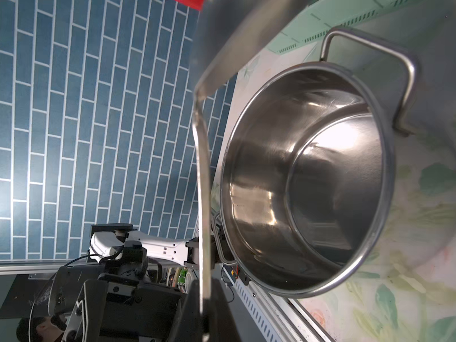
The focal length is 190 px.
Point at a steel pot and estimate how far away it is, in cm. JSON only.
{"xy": [316, 143], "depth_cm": 36.3}
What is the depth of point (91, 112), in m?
0.64
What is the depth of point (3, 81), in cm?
55.3
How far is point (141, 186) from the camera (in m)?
0.76
